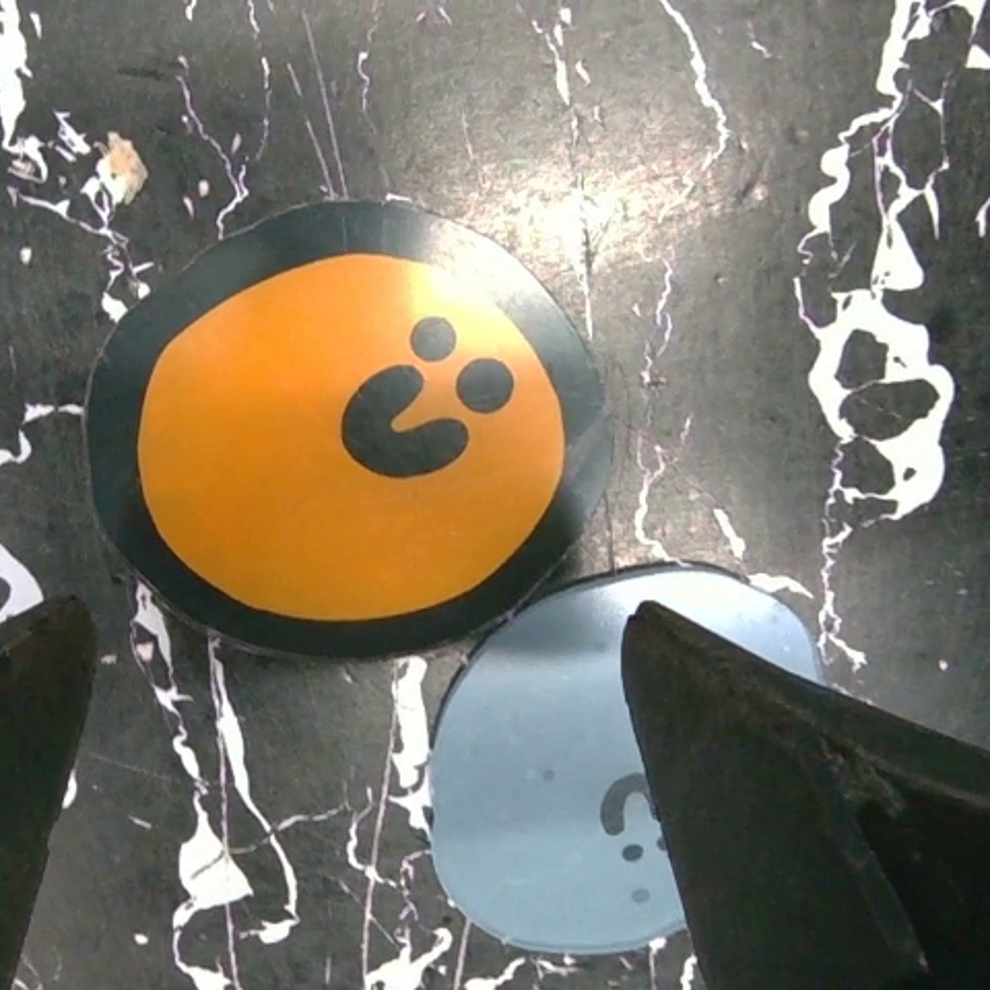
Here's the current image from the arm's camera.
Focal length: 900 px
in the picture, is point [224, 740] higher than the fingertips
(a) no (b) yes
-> a
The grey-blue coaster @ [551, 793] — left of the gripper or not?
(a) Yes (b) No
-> b
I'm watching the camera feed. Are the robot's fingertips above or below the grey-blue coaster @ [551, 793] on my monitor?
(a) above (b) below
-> a
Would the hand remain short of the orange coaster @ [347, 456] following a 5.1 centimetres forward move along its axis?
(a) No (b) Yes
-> a
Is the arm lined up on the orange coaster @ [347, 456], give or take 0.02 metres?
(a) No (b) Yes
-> b
